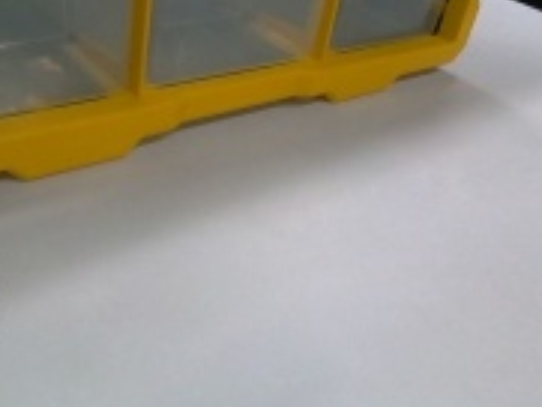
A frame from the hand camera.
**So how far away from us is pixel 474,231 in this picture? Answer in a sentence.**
The z-distance from the camera to pixel 474,231 is 11.8 inches.

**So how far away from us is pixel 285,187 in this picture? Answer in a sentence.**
The z-distance from the camera to pixel 285,187 is 11.7 inches.

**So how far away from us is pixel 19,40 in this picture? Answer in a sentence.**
The z-distance from the camera to pixel 19,40 is 9.5 inches.

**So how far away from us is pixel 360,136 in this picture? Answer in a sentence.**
The z-distance from the camera to pixel 360,136 is 14.0 inches.

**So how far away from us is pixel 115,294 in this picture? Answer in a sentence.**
The z-distance from the camera to pixel 115,294 is 8.6 inches.

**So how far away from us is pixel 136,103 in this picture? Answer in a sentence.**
The z-distance from the camera to pixel 136,103 is 11.2 inches.

